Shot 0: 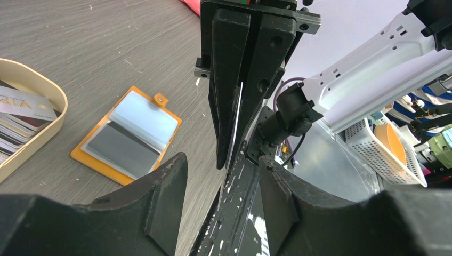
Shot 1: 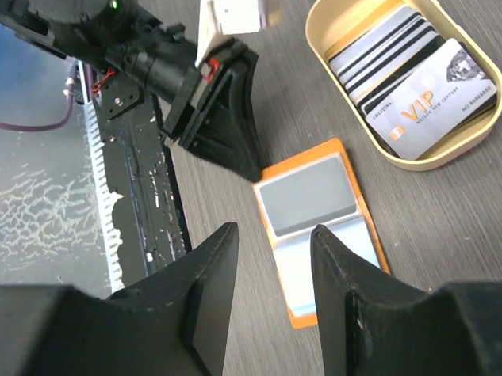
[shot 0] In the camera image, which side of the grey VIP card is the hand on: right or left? Right
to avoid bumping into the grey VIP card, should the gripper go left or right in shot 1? Left
